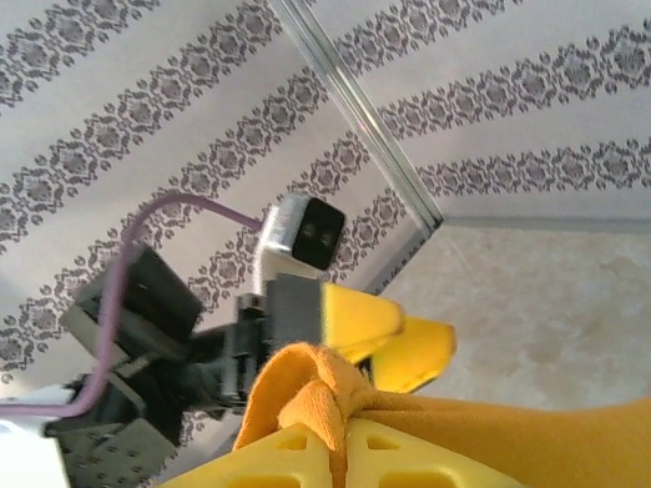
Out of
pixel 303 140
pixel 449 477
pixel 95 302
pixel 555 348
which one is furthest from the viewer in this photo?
pixel 303 140

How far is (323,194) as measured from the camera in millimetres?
882

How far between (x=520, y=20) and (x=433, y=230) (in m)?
0.46

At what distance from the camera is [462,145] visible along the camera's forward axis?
2.593ft

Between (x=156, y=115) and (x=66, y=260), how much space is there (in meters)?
0.25

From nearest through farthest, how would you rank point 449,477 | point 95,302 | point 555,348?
point 449,477, point 95,302, point 555,348

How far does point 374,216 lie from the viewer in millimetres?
938

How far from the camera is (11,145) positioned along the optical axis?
65.2cm

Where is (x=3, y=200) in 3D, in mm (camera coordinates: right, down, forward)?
(-430, -58, 652)

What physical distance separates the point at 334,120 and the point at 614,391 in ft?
2.01

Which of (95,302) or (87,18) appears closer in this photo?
(95,302)

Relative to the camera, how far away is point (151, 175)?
0.74m

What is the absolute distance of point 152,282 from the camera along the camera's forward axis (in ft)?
0.97

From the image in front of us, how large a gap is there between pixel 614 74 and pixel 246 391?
1.725 feet

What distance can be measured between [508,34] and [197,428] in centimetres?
73.0

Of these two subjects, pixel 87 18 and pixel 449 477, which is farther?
pixel 87 18

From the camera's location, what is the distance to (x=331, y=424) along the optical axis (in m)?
0.08

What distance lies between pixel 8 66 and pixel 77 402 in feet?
1.77

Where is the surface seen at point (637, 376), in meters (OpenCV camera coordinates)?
(0.297, 0.126, 0.457)

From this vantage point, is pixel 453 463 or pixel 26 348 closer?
pixel 453 463

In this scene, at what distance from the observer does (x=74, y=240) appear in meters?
0.70

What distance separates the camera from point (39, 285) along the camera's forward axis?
2.228ft

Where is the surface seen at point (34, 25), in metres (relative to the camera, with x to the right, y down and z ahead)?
(-0.387, -0.290, 0.656)
